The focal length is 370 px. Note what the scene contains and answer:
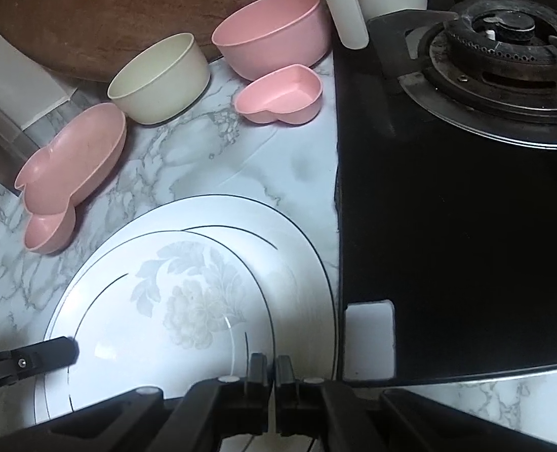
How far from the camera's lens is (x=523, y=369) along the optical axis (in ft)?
0.434

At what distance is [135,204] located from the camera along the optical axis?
320 mm

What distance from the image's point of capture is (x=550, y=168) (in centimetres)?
18.0

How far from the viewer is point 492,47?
20.2cm

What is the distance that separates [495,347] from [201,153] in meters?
0.271

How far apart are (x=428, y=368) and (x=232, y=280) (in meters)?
0.103

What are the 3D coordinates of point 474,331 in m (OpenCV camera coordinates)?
(0.091, 0.046, 0.151)

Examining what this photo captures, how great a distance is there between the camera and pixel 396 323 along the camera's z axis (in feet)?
0.553

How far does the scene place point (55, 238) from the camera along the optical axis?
1.000 ft

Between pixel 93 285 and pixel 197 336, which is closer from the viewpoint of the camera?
pixel 197 336

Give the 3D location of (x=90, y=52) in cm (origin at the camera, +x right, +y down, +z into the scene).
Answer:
(-22.9, -22.5, 39.4)

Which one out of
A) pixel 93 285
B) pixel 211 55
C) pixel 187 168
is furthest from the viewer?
pixel 211 55

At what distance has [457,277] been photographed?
0.557ft

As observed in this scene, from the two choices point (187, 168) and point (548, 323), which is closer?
point (548, 323)

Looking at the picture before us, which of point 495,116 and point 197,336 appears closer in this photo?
point 197,336

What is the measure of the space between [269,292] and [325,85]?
0.709 ft

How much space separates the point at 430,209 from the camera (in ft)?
0.649

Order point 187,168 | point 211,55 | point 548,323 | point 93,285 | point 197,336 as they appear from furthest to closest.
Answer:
point 211,55 → point 187,168 → point 93,285 → point 197,336 → point 548,323

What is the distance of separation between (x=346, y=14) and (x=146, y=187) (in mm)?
229

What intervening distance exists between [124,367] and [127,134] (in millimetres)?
302

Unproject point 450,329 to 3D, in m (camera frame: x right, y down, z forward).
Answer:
(0.080, 0.046, 0.156)

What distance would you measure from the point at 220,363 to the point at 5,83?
0.538 meters

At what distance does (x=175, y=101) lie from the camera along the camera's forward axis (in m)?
0.361
